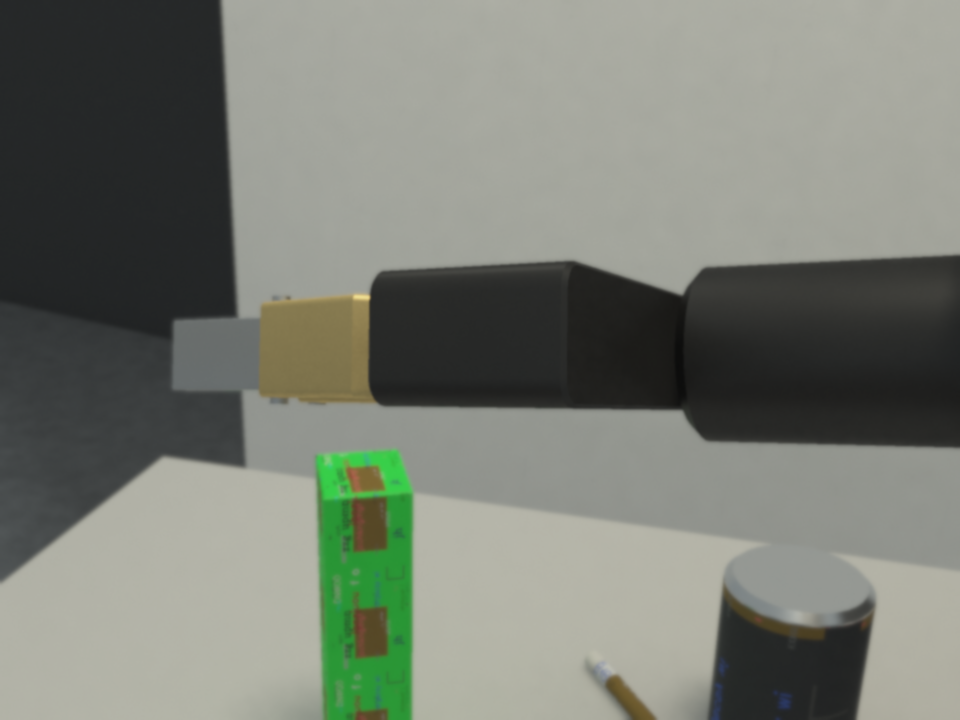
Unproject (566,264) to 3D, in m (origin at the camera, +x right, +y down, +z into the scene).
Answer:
(0.015, -0.017, 0.193)

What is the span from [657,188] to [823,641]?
1.573ft

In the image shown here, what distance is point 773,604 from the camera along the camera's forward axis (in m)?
0.53

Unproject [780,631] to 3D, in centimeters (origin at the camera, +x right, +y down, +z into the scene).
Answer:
(14.3, 12.9, 53.0)

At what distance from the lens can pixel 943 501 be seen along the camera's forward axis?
943mm

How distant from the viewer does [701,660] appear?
2.216 ft

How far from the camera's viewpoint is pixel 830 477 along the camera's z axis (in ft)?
3.15

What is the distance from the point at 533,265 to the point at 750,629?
394 mm

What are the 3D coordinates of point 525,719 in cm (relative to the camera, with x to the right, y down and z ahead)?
(2.5, 20.0, 61.9)

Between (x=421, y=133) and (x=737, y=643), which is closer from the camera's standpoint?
(x=737, y=643)

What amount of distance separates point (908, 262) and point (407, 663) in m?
0.36

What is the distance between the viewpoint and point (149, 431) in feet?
10.76

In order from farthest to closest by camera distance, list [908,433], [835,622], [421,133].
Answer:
[421,133] → [835,622] → [908,433]

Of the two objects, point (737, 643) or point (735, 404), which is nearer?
point (735, 404)

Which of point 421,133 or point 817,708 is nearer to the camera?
point 817,708

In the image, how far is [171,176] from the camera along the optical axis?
150.46 inches

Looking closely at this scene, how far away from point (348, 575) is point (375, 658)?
4.7 centimetres

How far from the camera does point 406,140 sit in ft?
3.15

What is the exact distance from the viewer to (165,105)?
3743 millimetres

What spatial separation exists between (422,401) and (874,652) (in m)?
0.57

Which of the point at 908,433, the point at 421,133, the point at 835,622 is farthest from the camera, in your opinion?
the point at 421,133

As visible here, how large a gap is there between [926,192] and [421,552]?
47.8 cm

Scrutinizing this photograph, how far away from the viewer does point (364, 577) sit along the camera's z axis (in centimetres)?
50.1
